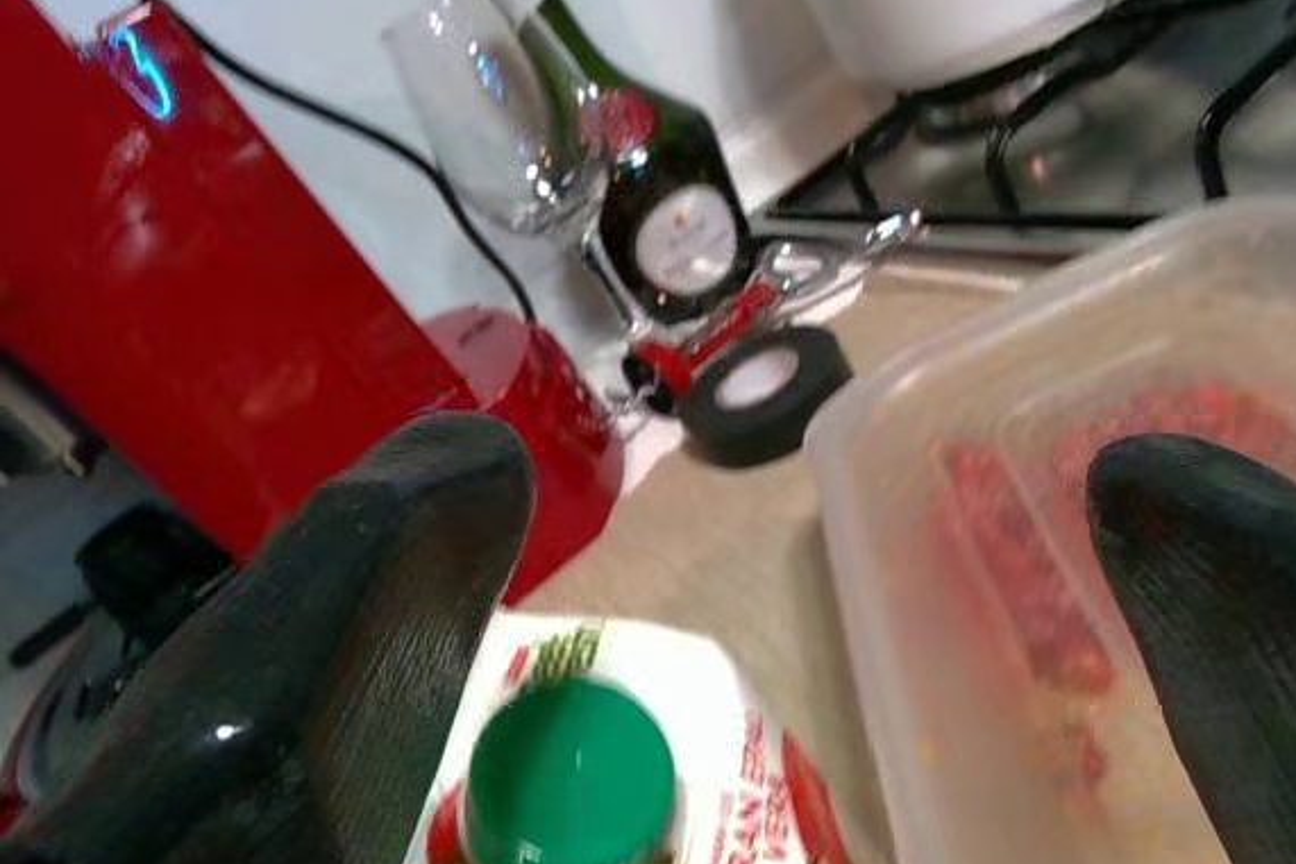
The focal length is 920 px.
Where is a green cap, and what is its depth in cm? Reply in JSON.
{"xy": [568, 785], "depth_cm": 12.7}
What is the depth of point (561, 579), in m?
0.350
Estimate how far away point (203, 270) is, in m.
0.295
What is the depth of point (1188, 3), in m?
0.408
